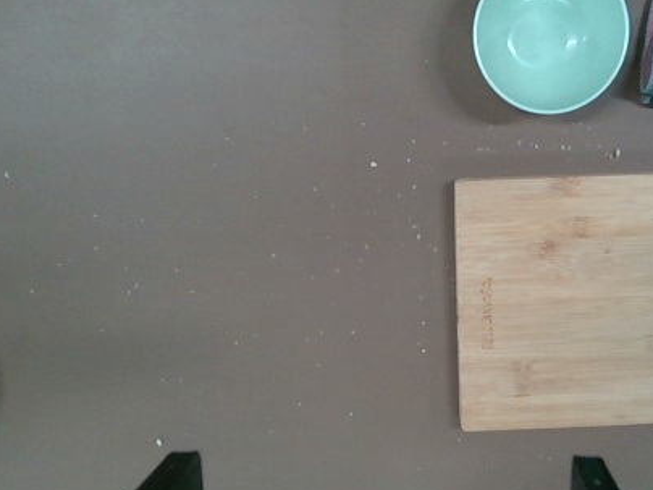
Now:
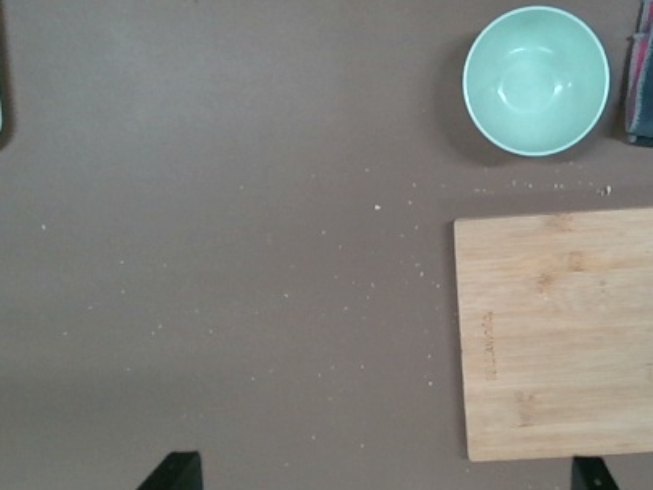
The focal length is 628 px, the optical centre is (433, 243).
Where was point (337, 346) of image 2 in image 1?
[326, 310]
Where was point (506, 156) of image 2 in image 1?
[514, 113]
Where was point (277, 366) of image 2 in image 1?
[262, 330]
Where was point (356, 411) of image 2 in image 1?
[345, 378]
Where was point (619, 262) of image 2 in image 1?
[626, 230]
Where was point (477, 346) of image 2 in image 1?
[475, 314]
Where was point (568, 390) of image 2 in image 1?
[566, 360]
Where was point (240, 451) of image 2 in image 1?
[221, 418]
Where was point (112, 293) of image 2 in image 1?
[84, 249]
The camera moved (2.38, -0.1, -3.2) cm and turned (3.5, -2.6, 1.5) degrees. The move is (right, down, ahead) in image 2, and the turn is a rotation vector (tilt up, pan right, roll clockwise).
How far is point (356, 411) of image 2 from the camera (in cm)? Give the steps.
Same point in image 1: (345, 378)
Lens distortion: small
Corrected for the turn = (345, 378) rotated by (-3.5, 2.6, -1.5) degrees = (377, 420)
Parallax in x = 377 - 356 = 21 px
Pixels from centre = 377 - 433 = -56 px
Depth = (focal length * move right - pixels from centre * move ahead) / parallax = (628 * 2.38 - (-56) * (-3.2)) / 21 = (1494.64 - 179.2) / 21 = 1315.44 / 21 = 62.6 cm
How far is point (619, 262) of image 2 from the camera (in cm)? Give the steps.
Same point in image 1: (626, 230)
Lens distortion: small
Corrected for the turn = (626, 230) rotated by (-3.5, 2.6, -1.5) degrees = (658, 263)
Parallax in x = 658 - 619 = 39 px
Pixels from centre = 658 - 433 = 225 px
Depth = (focal length * move right - pixels from centre * move ahead) / parallax = (628 * 2.38 - 225 * (-3.2)) / 39 = (1494.64 - (-720)) / 39 = 2214.64 / 39 = 56.8 cm
